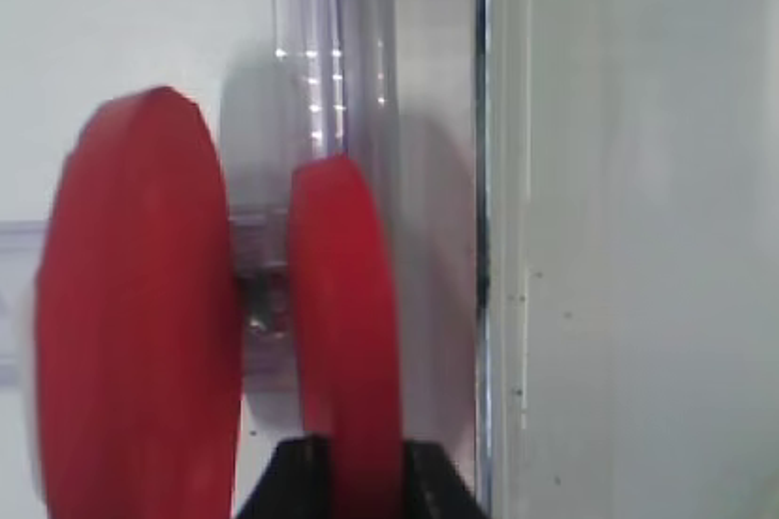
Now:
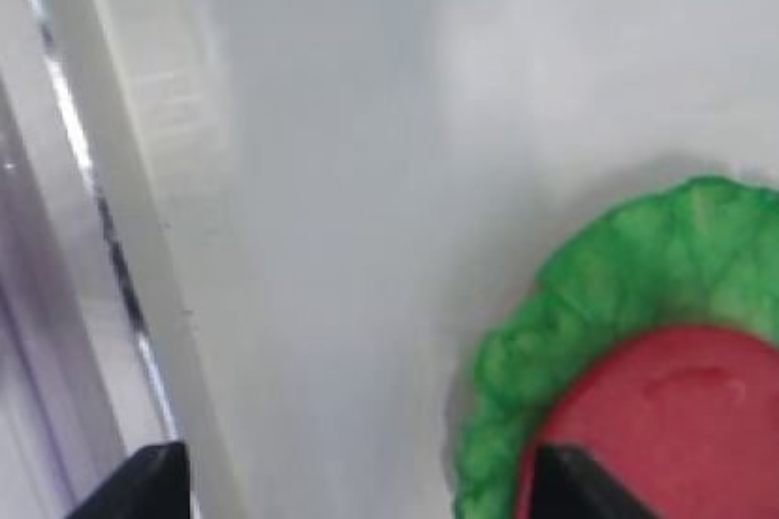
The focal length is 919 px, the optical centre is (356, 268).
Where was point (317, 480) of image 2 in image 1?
out of view
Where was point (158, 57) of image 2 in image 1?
[563, 121]
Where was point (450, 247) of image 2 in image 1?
out of view
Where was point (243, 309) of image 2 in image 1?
[578, 404]
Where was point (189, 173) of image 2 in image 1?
[560, 250]
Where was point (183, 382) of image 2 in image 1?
[492, 464]
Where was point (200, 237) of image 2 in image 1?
[552, 319]
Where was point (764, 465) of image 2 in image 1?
out of view
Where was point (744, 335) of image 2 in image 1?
out of view
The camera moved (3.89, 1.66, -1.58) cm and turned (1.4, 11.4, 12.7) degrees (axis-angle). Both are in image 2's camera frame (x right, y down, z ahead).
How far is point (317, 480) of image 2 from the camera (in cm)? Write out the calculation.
Match in image 1: out of view, so can't triangulate
Depth ≈ 22.4 cm
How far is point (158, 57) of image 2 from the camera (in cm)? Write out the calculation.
Match in image 1: (563, 121)
Lens distortion: small
With the camera's turn undone = (563, 121) rotated by (-1.4, -11.4, -12.7) degrees = (344, 126)
Parallax in x = 344 - 158 = 186 px
Pixels from centre = 344 - 356 = -12 px
Depth = (focal length * move right - pixels from centre * move ahead) / parallax = (919 * 3.89 - (-12) * (-1.58)) / 186 = (3574.91 - 18.96) / 186 = 3555.95 / 186 = 19.1 cm
